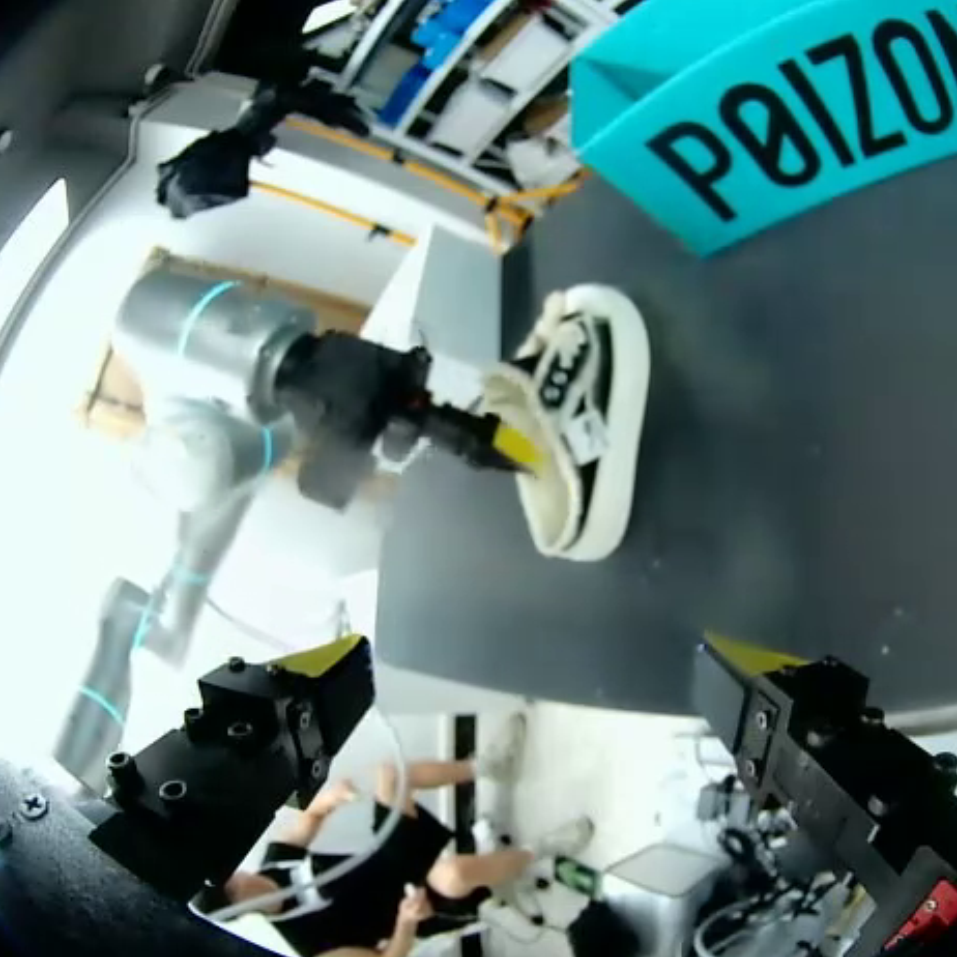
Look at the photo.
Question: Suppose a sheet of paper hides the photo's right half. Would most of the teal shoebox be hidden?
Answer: yes

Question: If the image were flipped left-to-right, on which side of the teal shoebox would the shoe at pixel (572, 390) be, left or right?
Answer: right

